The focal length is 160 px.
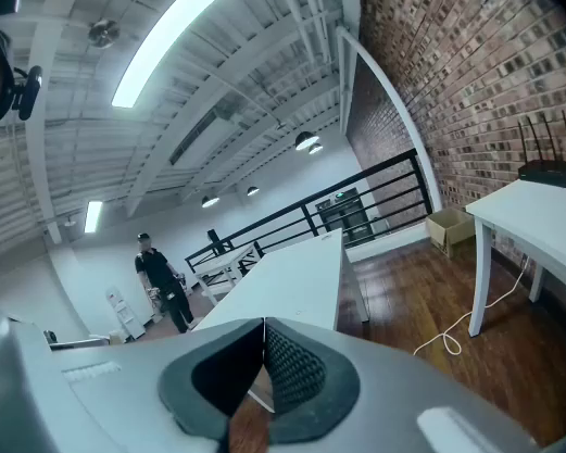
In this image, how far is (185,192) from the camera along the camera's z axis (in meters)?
4.289

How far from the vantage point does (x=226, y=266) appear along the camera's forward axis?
1692 millimetres

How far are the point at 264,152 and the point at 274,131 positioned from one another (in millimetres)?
898

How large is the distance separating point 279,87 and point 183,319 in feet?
12.693

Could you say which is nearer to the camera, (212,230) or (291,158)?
(212,230)

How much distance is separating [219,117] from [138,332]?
438.7 centimetres

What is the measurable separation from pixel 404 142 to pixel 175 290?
11.664 ft

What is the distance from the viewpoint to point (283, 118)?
3.011 metres

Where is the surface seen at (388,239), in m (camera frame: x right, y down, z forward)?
(1.243, 0.137, 1.782)

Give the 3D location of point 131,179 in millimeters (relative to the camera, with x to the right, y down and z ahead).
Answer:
(-2903, -978, 2420)

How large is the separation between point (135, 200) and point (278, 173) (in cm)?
409.4

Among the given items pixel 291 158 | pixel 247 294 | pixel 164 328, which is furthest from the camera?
pixel 291 158

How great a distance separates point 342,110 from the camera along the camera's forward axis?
336.5 cm

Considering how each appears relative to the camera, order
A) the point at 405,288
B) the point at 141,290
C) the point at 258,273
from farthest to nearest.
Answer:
the point at 141,290
the point at 405,288
the point at 258,273

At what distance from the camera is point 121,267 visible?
255.3 centimetres

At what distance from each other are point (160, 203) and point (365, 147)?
5.525 meters

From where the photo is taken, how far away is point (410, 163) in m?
1.930

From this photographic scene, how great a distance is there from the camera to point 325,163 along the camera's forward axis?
16.634 feet

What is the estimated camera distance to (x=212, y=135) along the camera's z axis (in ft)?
7.717

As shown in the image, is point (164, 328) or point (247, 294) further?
point (164, 328)

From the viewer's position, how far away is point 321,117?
4.211 meters

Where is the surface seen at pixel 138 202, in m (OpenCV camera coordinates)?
(-3.083, -0.576, 2.786)

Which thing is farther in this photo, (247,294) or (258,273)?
(258,273)
